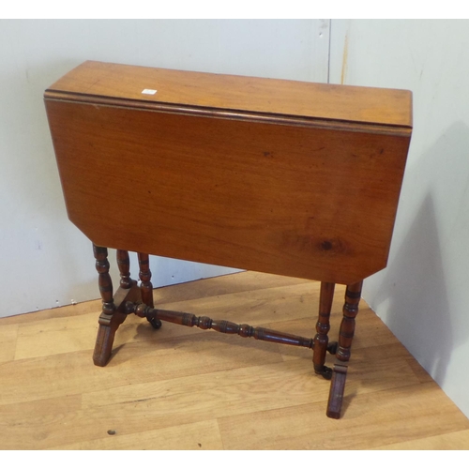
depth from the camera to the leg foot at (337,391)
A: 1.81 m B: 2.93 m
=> A: 1.81 m
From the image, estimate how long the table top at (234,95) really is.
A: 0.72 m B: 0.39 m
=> A: 0.72 m
